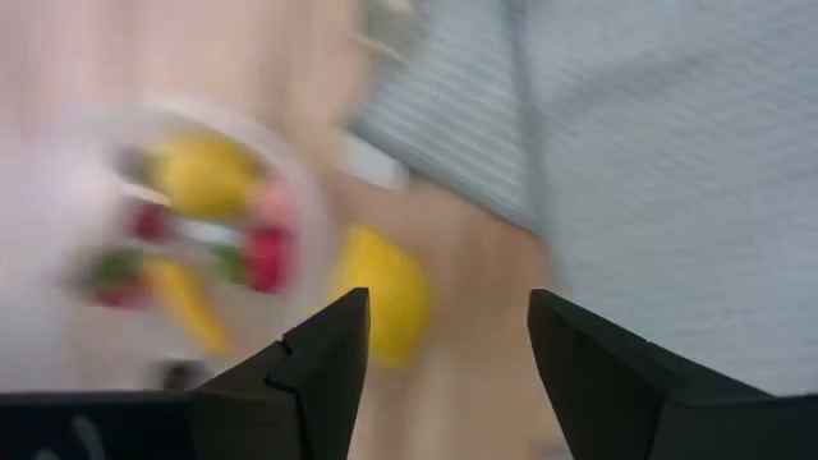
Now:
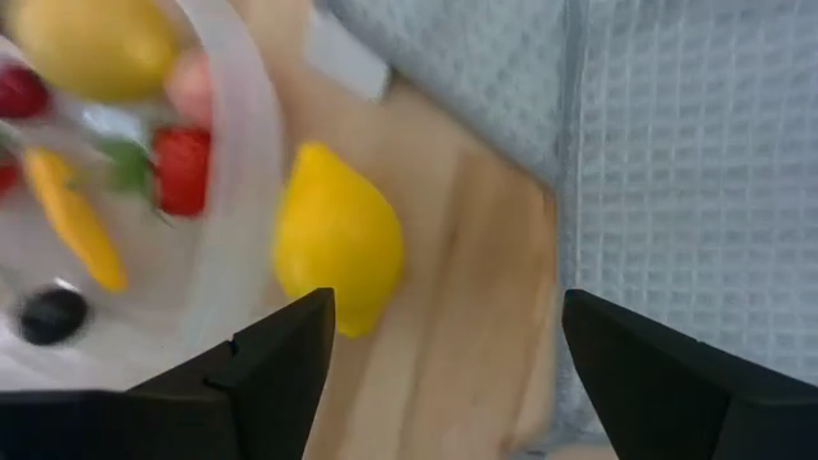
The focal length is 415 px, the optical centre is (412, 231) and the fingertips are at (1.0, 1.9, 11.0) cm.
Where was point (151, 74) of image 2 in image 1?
[245, 199]
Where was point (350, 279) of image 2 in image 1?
[391, 326]
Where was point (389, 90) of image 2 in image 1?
[411, 183]
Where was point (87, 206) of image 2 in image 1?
[198, 295]
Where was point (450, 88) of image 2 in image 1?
[453, 175]
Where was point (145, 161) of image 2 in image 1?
[244, 257]
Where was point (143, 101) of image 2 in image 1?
[240, 217]
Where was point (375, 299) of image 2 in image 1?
[410, 340]
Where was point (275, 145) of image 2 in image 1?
[329, 235]
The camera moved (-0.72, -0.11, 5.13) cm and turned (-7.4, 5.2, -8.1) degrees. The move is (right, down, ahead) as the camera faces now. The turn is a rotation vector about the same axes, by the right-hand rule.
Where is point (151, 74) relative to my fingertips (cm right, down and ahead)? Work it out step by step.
Match in image 1: (245, 199)
Lens distortion: small
Without the rotation = (245, 199) rotated by (7.4, -5.2, 8.1) degrees = (206, 114)
Disparity in x = 206 - 151 = 55 px
Pixels from centre = 206 - 412 = -206 px
Depth = (focal length × move right - pixels from centre × move ahead) / disparity = (415 × (-0.72) - (-206) × 5.13) / 55 = (-298.8 - (-1056.78)) / 55 = 757.98 / 55 = 13.8 cm
Right of the camera = (x - centre x) × depth / focal length = (151 - 412) × 13.8 / 415 = -8.7 cm
Down from the camera = (y - centre y) × depth / focal length = (74 - 231) × 13.8 / 415 = -5.2 cm
From the fingertips = (right, down, depth) - fingertips = (-8.7, -5.2, 13.8) - (1.0, 1.9, 11.0) = (-9.7, -7.1, 2.8) cm
Between the fingers? no
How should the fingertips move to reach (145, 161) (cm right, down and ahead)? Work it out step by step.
Match in image 1: (244, 257)
Lens distortion: small
Without the rotation = (244, 257) rotated by (7.4, -5.2, 8.1) degrees = (199, 176)
Disparity in x = 199 - 145 = 54 px
Pixels from centre = 199 - 412 = -213 px
Depth = (focal length × move right - pixels from centre × move ahead) / disparity = (415 × (-0.72) - (-213) × 5.13) / 54 = (-298.8 - (-1092.69)) / 54 = 793.89 / 54 = 14.7 cm
Right of the camera = (x - centre x) × depth / focal length = (145 - 412) × 14.7 / 415 = -9.5 cm
Down from the camera = (y - centre y) × depth / focal length = (161 - 231) × 14.7 / 415 = -2.5 cm
From the fingertips = (right, down, depth) - fingertips = (-9.5, -2.5, 14.7) - (1.0, 1.9, 11.0) = (-10.5, -4.4, 3.7) cm
Between the fingers? no
